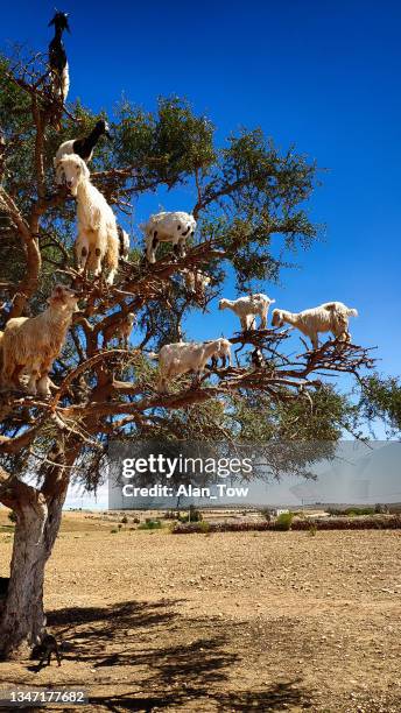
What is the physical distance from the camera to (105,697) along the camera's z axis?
7965 millimetres

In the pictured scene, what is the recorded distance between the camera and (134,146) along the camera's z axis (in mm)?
12250

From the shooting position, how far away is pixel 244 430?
1172 cm

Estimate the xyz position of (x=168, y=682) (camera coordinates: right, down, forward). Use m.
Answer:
(-0.42, 4.26, 8.58)

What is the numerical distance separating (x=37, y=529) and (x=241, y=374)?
4.19m

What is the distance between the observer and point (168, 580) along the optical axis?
55.7 feet

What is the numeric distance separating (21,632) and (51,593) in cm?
667

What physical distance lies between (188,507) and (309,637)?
1503 centimetres

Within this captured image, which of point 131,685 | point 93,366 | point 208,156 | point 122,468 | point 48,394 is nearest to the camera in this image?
point 48,394

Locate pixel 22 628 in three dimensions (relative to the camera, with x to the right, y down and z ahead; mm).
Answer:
(-2740, 4196, 10109)

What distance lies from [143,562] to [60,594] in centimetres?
379

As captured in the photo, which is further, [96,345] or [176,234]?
[96,345]

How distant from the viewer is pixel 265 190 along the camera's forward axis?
39.0 feet

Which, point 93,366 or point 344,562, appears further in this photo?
point 344,562

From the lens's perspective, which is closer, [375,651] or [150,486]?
[375,651]

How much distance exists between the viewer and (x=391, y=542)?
18.8 meters

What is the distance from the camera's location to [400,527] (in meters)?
22.9

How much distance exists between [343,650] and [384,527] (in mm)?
14278

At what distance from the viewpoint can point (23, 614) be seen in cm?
1015

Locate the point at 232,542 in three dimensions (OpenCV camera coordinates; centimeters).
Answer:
(106, 615, 2170)

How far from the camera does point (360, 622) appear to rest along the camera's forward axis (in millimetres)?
10930

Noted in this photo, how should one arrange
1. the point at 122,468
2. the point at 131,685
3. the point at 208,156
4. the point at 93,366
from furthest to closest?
the point at 122,468 → the point at 208,156 → the point at 93,366 → the point at 131,685

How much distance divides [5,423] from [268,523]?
660 inches
